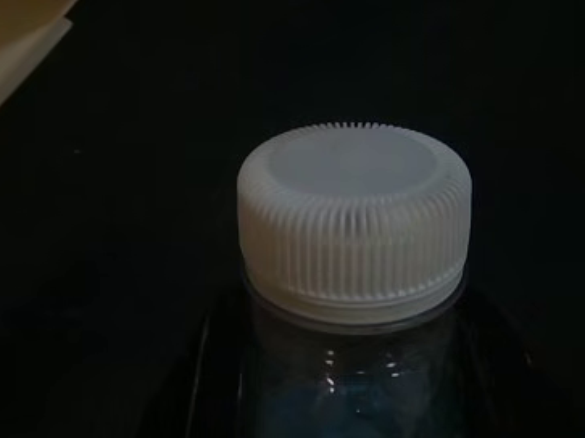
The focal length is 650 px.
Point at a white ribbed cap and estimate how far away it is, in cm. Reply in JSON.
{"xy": [353, 221], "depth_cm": 6.8}
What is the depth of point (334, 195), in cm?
7.0
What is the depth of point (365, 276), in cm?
7.0
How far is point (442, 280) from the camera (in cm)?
7.4
